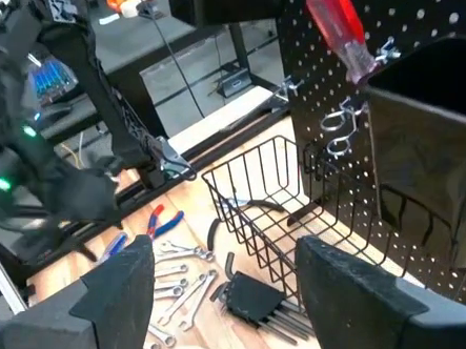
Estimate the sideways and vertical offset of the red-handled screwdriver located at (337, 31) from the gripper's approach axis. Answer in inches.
right: 3.6 in, up: 3.1 in
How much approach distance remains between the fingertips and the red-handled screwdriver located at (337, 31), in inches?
~6.8 in
